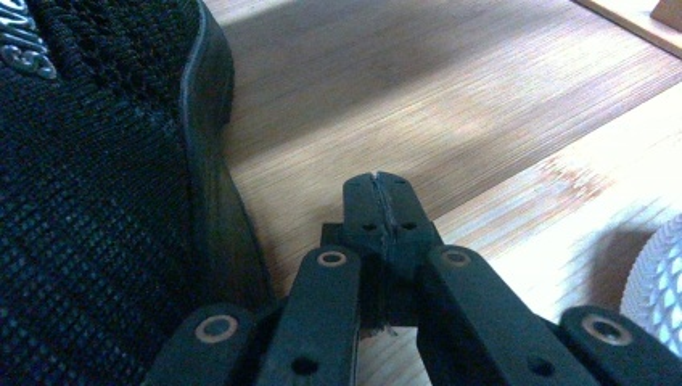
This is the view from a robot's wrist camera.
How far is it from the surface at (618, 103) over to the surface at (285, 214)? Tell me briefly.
Around 0.140 m, point to point.
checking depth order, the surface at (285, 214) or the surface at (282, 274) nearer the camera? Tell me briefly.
The surface at (282, 274) is closer to the camera.
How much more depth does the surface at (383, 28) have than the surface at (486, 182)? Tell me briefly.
I'd say 0.051 m.
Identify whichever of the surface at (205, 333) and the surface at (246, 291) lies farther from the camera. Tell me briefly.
That would be the surface at (246, 291).
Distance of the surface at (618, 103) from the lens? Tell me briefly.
It's roughly 0.140 m from the lens.
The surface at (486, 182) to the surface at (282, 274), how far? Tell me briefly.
Roughly 0.079 m in a straight line.
